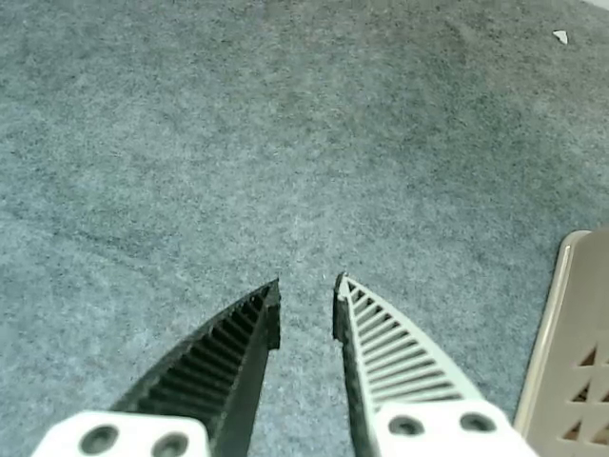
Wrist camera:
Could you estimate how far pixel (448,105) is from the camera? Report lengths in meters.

Roughly 0.262 meters from the viewpoint.

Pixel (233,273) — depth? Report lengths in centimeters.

Somewhere near 20.6 centimeters.

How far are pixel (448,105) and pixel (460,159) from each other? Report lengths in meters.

It's about 0.037 meters.

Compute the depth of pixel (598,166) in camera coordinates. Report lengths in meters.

Maybe 0.261 meters.

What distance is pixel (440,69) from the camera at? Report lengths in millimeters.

It's roughly 270 millimeters from the lens.

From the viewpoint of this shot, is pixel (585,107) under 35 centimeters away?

Yes

